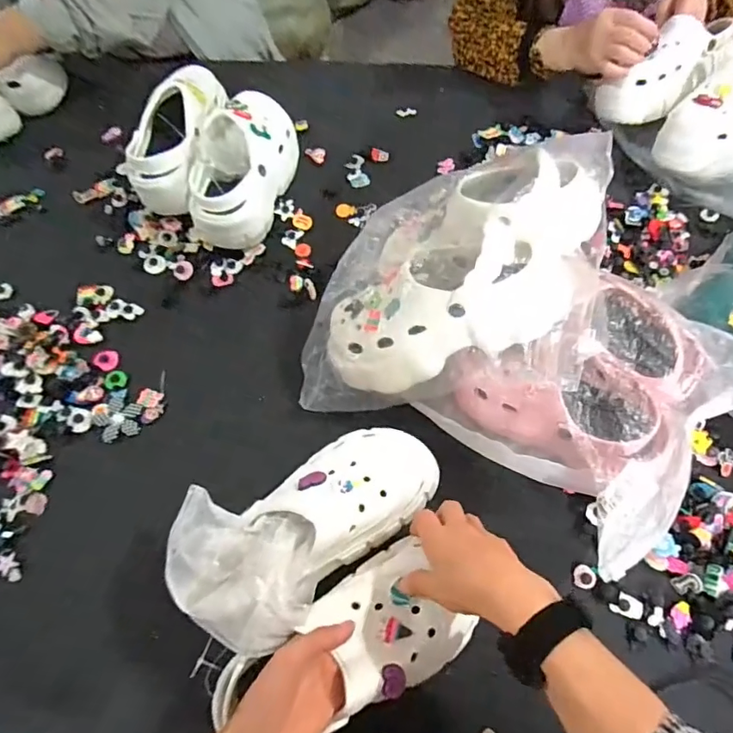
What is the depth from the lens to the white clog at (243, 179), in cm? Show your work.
Edges: (264, 93), (220, 248)
Physical span parallel to the image plane ~ 22.3 cm
Span in the image = sqrt((264 - 220)**2 + (248 - 93)**2) = 161 px
Focal length ~ 510 px
Distance from the camera = focal length * physical span / span in the image = 510 * 22.3 / 161 = 70.6 cm
